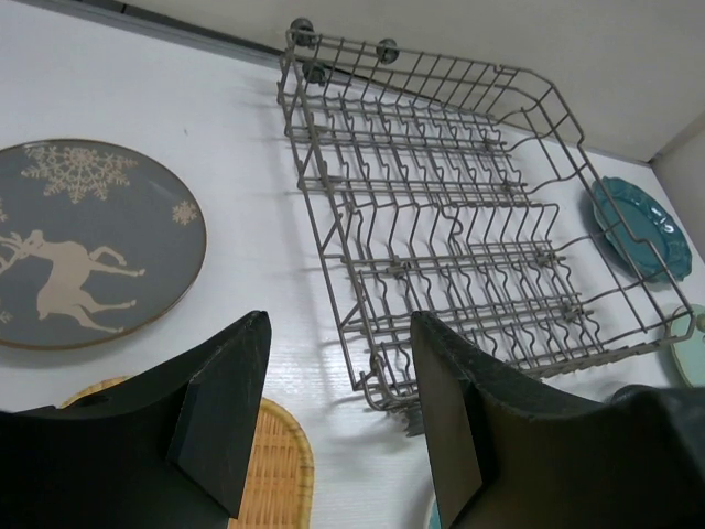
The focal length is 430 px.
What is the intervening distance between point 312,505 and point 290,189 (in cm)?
32.8

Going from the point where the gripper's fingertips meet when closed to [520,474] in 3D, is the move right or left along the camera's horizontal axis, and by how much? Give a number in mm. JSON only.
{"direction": "right", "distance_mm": 28}

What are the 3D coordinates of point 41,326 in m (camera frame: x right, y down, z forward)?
(-0.241, 0.043, 0.327)

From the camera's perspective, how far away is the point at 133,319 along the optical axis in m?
0.35

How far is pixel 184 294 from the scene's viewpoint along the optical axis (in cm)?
37.7

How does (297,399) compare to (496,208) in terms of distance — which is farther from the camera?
(496,208)

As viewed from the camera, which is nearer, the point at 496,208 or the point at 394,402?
the point at 394,402

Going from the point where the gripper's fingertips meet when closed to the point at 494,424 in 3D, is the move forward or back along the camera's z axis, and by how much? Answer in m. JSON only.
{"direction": "back", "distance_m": 0.086}

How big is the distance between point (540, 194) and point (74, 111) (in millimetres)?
629

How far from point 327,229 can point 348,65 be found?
236mm

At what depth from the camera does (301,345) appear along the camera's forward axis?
0.41m

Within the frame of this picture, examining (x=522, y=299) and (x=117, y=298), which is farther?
(x=522, y=299)

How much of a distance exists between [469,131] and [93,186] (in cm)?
52.8

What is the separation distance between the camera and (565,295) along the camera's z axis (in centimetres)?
57.3

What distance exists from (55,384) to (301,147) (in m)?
0.36

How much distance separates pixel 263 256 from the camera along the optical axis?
1.462 ft

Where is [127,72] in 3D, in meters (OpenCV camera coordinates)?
(-0.268, -0.232, 0.499)

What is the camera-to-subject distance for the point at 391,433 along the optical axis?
0.40m

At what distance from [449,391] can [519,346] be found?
1.463ft

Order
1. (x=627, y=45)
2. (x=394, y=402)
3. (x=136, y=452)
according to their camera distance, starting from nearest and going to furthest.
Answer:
(x=136, y=452), (x=394, y=402), (x=627, y=45)

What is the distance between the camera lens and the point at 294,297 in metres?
0.43

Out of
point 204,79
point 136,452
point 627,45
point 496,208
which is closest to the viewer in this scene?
point 136,452

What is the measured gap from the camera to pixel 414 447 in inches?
15.84

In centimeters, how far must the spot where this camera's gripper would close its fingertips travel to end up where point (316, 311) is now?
29.0

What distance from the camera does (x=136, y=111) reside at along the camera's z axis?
47.7 centimetres

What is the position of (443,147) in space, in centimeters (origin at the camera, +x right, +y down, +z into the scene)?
(12.9, -18.2, 63.4)

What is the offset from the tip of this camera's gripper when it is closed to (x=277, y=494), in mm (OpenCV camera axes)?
(-55, 156, 180)
